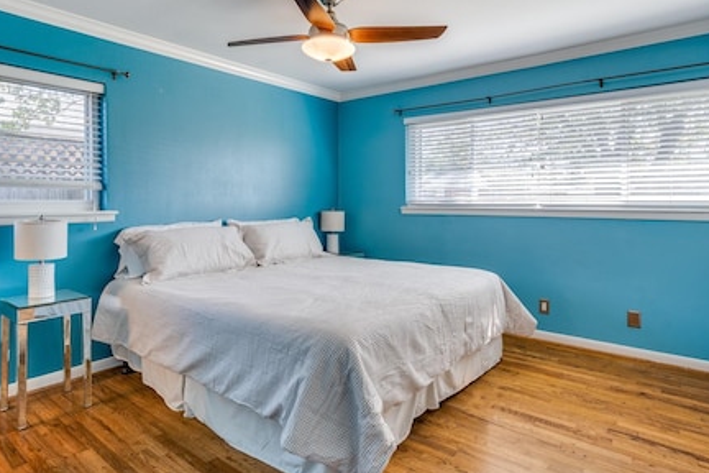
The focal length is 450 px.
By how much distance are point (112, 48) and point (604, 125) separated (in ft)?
12.5

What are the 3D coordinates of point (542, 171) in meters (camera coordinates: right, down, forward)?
(1.60, -0.57, 3.89)

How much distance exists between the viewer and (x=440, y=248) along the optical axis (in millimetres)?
4497

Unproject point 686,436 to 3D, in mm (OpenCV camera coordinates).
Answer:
(1674, 995, 2450)

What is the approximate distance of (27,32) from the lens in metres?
2.70

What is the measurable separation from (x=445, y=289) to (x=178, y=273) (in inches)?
70.2

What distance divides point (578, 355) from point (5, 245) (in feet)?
13.3

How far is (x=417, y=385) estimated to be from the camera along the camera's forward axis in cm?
227

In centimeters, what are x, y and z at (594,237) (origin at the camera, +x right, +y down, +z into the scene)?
(190, -1, 368)

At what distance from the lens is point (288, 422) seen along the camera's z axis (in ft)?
6.25

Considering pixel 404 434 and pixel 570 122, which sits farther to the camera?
pixel 570 122

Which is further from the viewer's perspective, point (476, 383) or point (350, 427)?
point (476, 383)

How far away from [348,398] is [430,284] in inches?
46.3

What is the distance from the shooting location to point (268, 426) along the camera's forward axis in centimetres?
214

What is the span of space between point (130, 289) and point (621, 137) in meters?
3.72

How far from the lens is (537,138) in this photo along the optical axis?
3885 mm

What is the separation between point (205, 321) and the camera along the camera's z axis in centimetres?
236

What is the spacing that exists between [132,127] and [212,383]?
2.09 m

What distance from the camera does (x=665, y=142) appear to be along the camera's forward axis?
3362 millimetres

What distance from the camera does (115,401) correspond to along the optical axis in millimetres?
2760

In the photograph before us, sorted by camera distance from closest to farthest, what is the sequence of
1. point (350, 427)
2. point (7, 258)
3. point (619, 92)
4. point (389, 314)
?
point (350, 427)
point (389, 314)
point (7, 258)
point (619, 92)

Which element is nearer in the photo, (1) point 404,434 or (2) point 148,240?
(1) point 404,434

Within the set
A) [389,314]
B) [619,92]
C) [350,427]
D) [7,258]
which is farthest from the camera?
[619,92]
